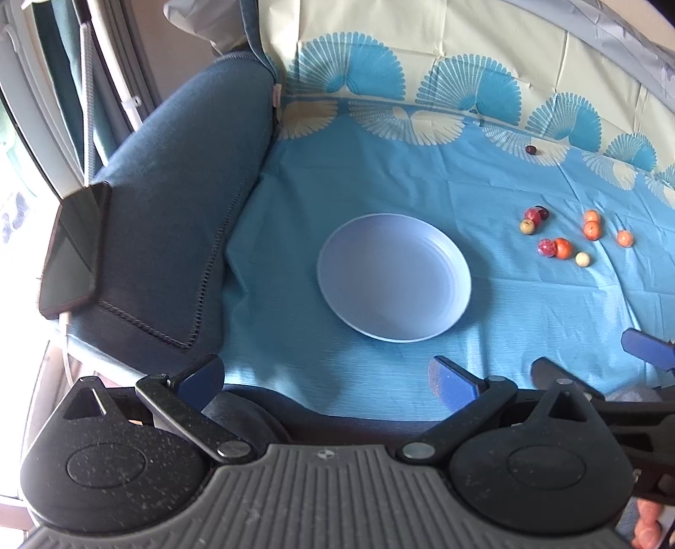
> What's the range from the camera to the point at 360,51?
Approximately 53.6cm.
> the camera and the point at 416,217 more than 90cm apart?
No.
> Roughly how much farther back than the point at 292,327 is the point at 515,52?
Approximately 10.6cm.
> Tell me which of the point at 378,156 and the point at 515,495 sits nearer to the lens.
The point at 515,495.
> Distance of the point at 304,101 from the lens?
Approximately 62.9cm.
